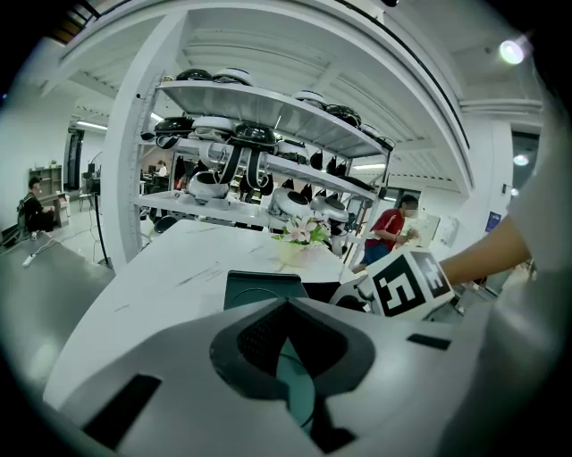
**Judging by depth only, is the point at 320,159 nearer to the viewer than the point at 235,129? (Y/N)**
N

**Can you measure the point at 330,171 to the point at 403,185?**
3.87 metres

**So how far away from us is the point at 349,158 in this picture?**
1.47 metres

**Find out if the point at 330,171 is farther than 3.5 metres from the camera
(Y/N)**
N

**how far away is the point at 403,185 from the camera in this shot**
3.44 metres

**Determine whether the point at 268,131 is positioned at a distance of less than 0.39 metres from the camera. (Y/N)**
N

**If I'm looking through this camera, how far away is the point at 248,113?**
0.97 metres

